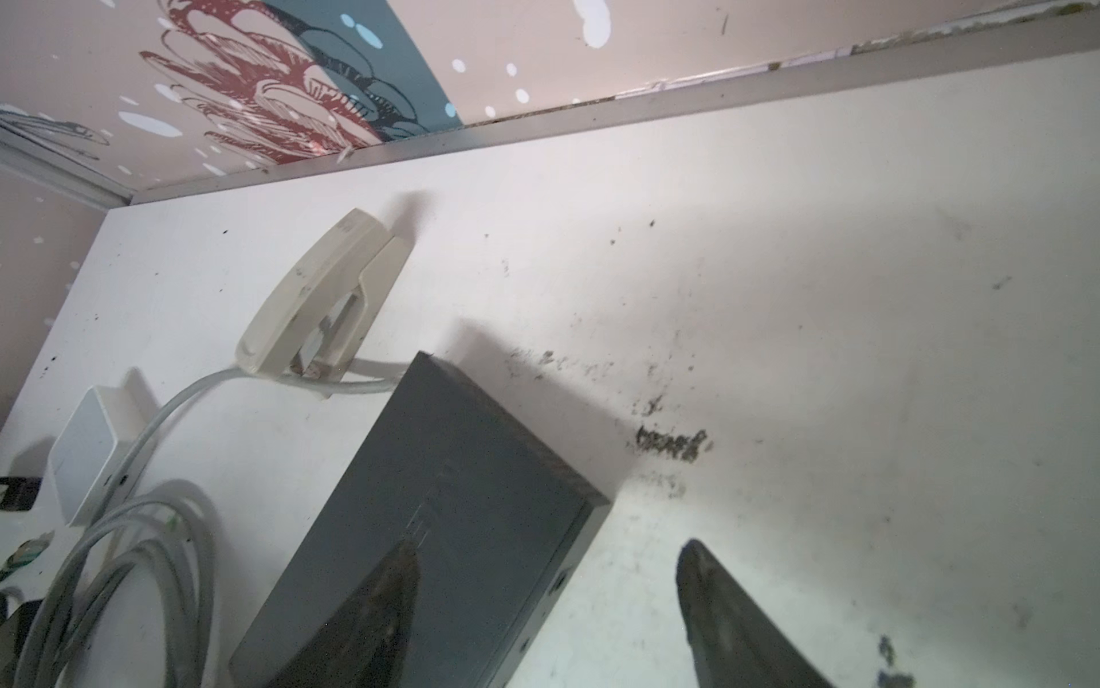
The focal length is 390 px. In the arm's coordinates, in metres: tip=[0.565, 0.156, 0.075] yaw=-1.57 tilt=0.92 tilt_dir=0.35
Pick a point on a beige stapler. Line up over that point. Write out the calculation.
Beige stapler: at (303, 337)
Going straight down, the gripper lands at: (609, 538)
Gap right in the image ≈ -0.153 m
Gap up in the image ≈ 0.089 m
Image right, in the arm's axes = (cos(yaw), sin(yaw)) = (cos(-1.57), sin(-1.57)) = (0.001, -1.000)
Image up, in the arm's axes = (-sin(yaw), cos(yaw)) = (1.000, 0.001)
Move = gap right × image right + gap up × image up = -0.153 × (0.001, -1.000) + 0.089 × (1.000, 0.001) = (0.089, 0.153) m
Goal = tip + move = (0.565, 0.156) + (0.089, 0.153) = (0.654, 0.309) m
Length of the move = √(0.089² + 0.153²) = 0.177 m
Lined up before the move (within 0.02 m)? 0.177 ≥ 0.02, so no
